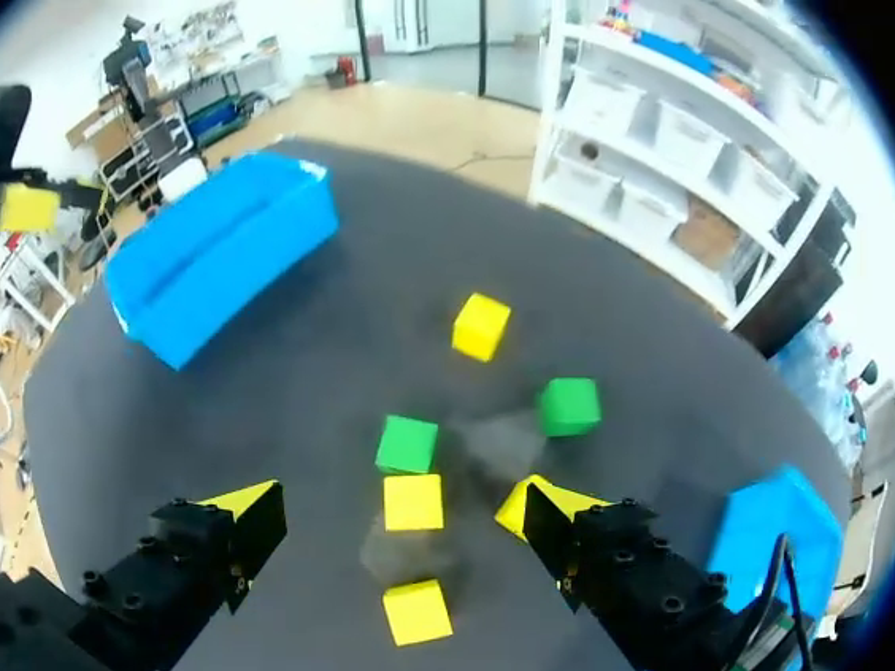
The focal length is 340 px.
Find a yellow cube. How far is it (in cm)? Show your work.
Position in the image: (414, 502)
Opposite edges: (382, 504), (441, 502)
Apparent size = sqrt((441 - 382)**2 + (504 - 502)**2) = 59 px
True size ~ 3.1 cm
Distance = focal length * true size / apparent size = 340 * 3.1 / 59 = 17.9 cm
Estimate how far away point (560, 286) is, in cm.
26.9
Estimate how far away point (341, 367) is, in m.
0.243
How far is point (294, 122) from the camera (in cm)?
229.0
